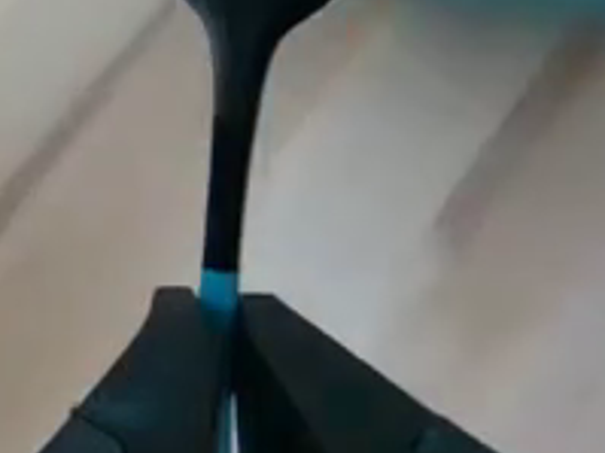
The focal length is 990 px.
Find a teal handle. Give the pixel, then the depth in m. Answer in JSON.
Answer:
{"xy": [220, 293], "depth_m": 0.105}

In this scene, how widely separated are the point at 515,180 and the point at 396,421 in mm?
215

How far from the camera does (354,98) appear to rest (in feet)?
0.895

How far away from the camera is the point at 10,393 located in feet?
0.798

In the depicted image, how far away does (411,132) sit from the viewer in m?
0.277

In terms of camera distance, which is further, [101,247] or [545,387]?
[545,387]

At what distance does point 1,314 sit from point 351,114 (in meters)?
0.107

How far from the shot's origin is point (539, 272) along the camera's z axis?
11.20 inches

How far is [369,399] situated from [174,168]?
0.184 m

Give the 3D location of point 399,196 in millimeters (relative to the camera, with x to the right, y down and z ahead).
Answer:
(25, -9, 275)

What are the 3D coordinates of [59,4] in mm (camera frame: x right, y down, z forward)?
(-65, -59, 252)

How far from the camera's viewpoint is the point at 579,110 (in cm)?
29.1

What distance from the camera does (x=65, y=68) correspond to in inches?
9.89

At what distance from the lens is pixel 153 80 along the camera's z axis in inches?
10.14

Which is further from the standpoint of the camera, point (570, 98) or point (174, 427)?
point (570, 98)

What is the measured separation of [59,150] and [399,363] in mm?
106

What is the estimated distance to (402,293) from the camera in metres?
0.273

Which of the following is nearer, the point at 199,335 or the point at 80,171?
the point at 199,335
